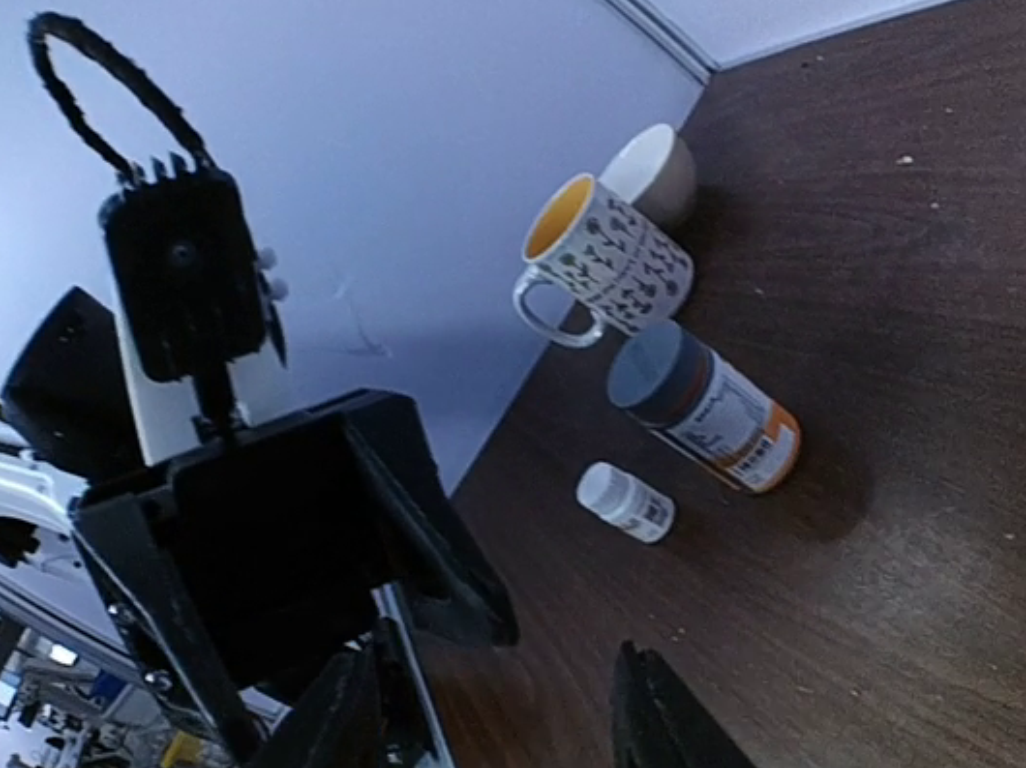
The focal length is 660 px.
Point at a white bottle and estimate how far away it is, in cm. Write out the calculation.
Location: (614, 496)
Edge pixels: (611, 525), (639, 480)
Size in the image = √((639 - 611)² + (525 - 480)²) = 53 px
Real size ≈ 3.2 cm
Distance = focal length · real size / size in the image = 660 · 3.2 / 53 = 39.8 cm
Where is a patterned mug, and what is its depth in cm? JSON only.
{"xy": [593, 248], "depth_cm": 48.2}
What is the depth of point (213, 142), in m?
0.629
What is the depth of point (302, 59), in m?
0.644
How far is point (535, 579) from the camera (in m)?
0.476
